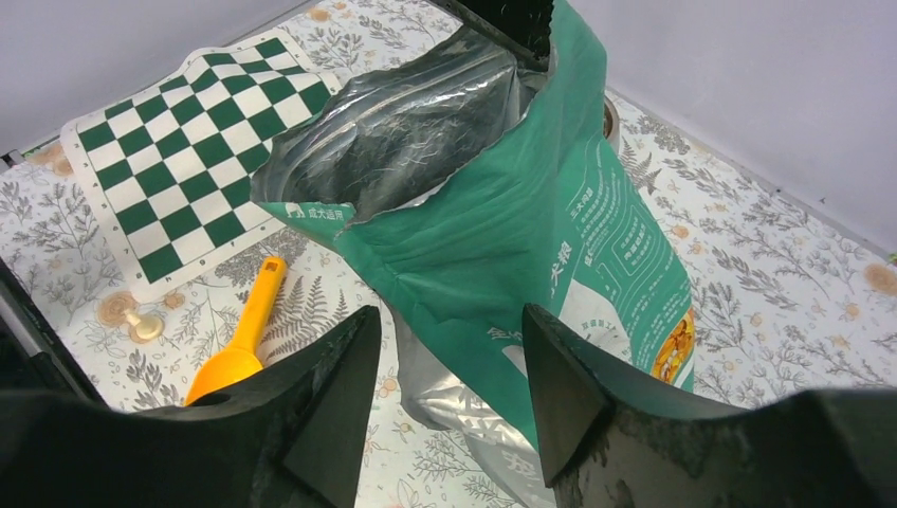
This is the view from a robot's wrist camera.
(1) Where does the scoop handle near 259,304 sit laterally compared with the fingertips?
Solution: Left 18.9 centimeters
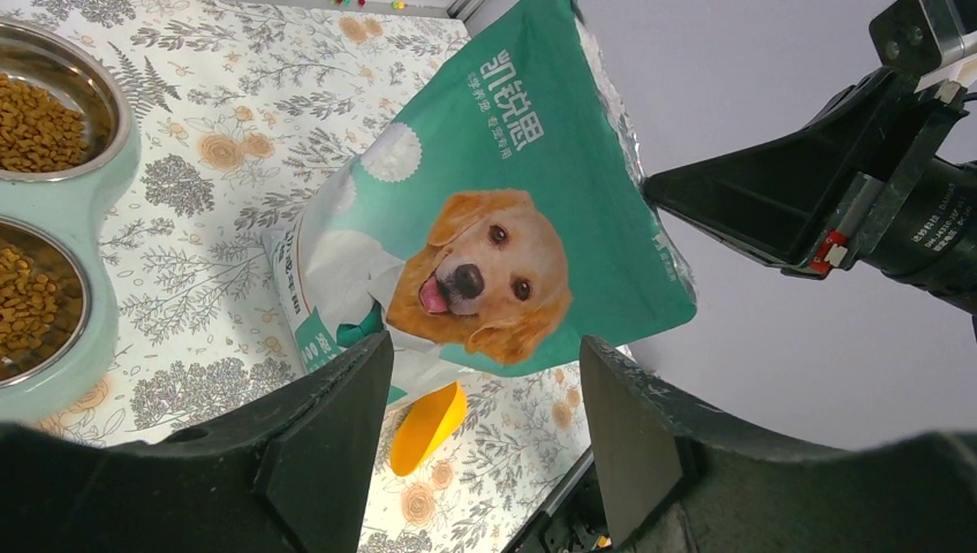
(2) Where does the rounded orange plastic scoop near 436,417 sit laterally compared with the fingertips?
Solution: Left 5.4 centimeters
